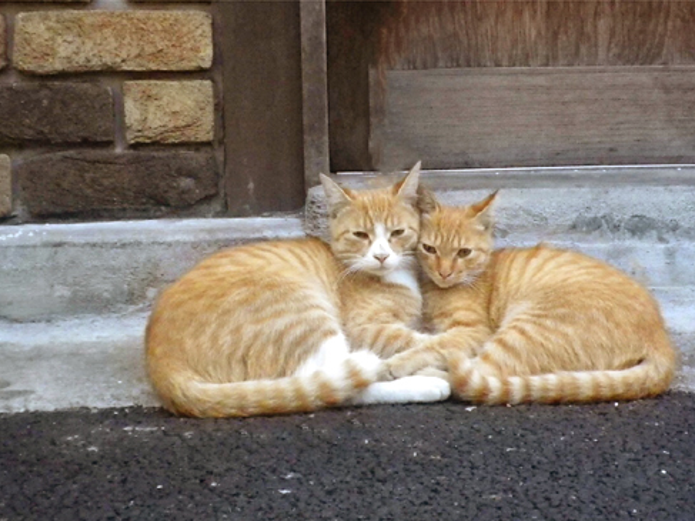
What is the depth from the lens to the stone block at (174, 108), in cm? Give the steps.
Edge pixels: (123, 112), (215, 112)
Actual size parallel to the image plane ≈ 37.2 cm
Size in the image = 215 − 123 = 92 px
Focal length ≈ 960 px
Distance from the camera = focal length × actual size ÷ size in the image = 960 × 37.2 ÷ 92 = 388.2 cm
